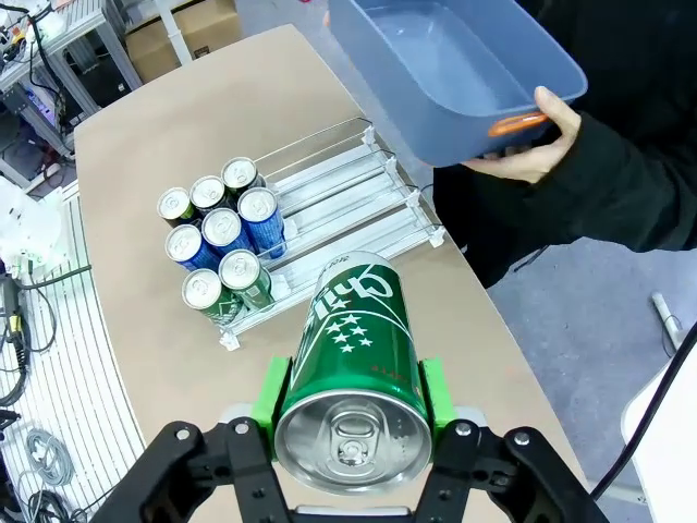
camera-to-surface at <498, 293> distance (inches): 59.4
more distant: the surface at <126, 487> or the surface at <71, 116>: surface at <71, 116>
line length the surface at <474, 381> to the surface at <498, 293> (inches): 41.2
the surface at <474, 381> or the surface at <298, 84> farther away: surface at <298, 84>
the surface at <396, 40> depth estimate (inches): 17.6
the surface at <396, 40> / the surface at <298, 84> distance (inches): 13.9
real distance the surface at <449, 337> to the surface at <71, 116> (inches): 83.7
